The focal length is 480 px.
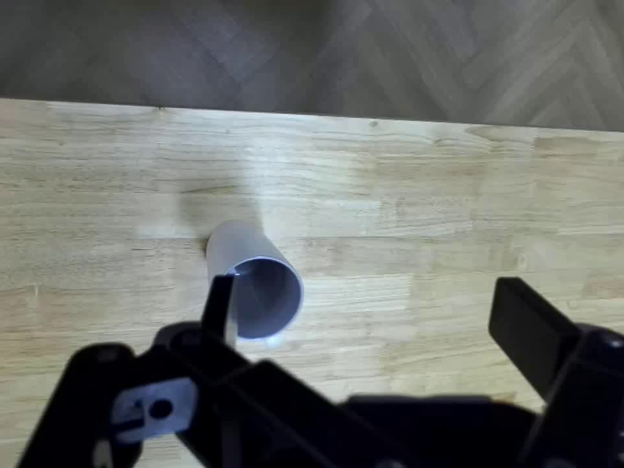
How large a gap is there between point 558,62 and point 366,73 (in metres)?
0.65

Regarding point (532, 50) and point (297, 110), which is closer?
point (297, 110)

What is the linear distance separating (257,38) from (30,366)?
973mm

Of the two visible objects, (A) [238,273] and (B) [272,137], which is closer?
(B) [272,137]

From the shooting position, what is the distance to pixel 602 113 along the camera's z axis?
5.405ft

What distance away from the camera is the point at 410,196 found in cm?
58.2

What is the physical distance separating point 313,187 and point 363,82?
2.942ft

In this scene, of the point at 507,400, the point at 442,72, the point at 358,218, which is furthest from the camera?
the point at 442,72

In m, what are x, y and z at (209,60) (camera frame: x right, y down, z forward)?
(-0.259, -0.437, 1.189)

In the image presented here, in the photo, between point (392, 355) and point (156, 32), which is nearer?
point (392, 355)

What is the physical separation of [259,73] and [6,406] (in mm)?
974

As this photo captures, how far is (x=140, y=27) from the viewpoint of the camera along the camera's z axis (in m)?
1.11

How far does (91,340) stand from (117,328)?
32mm

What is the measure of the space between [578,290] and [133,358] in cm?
74.3

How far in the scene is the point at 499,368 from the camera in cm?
72.5

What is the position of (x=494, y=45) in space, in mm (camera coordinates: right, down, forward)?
(532, -555, 1448)

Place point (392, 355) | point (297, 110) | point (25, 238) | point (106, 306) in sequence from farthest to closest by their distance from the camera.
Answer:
point (297, 110), point (392, 355), point (106, 306), point (25, 238)

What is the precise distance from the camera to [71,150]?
1.481ft

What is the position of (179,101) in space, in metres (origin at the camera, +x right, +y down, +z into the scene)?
(-0.340, -0.338, 1.197)

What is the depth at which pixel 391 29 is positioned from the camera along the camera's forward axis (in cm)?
132.8

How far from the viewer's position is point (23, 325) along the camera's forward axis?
0.49 m

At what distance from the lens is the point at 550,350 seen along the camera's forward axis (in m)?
0.13

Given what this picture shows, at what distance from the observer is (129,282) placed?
1.677 ft
